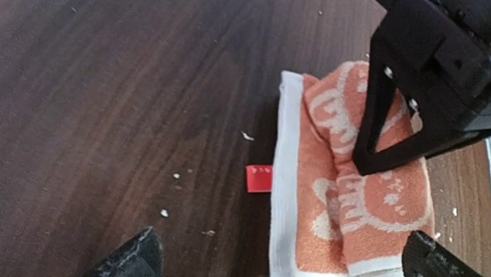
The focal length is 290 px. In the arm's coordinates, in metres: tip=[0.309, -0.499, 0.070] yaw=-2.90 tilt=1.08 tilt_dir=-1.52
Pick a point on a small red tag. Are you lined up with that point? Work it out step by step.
Small red tag: pixel (259, 174)
Spot straight below the gripper: (247, 262)
Offset right in the picture ≈ 0.004 m
Offset up in the picture ≈ 0.051 m
Picture right, in the arm's axes = (cos(yaw), sin(yaw)) = (cos(-2.90), sin(-2.90)) = (-0.971, -0.239)
Picture up, in the arm's axes = (-sin(yaw), cos(yaw)) = (0.239, -0.971)
Move = offset right × picture right + offset up × picture up = 0.004 × (-0.971, -0.239) + 0.051 × (0.239, -0.971) = (0.008, -0.050) m
Goal = tip + move = (0.309, -0.499) + (0.008, -0.050) = (0.317, -0.549) m
Distance to move = √(0.008² + (-0.050)²) = 0.051 m
Lined up (within 0.02 m)? 0.051 ≥ 0.02, so no
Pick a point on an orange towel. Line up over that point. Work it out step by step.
Orange towel: pixel (343, 224)
Spot straight below the gripper: (247, 262)
Offset right in the picture ≈ 0.045 m
Offset up in the picture ≈ 0.020 m
Picture right, in the arm's axes = (cos(yaw), sin(yaw)) = (cos(-2.90), sin(-2.90)) = (-0.971, -0.239)
Picture up, in the arm's axes = (-sin(yaw), cos(yaw)) = (0.239, -0.971)
Move = offset right × picture right + offset up × picture up = 0.045 × (-0.971, -0.239) + 0.020 × (0.239, -0.971) = (-0.039, -0.030) m
Goal = tip + move = (0.309, -0.499) + (-0.039, -0.030) = (0.270, -0.529) m
Distance to move = √((-0.039)² + (-0.030)²) = 0.049 m
Lined up before moving (within 0.02 m)? 0.049 ≥ 0.02, so no
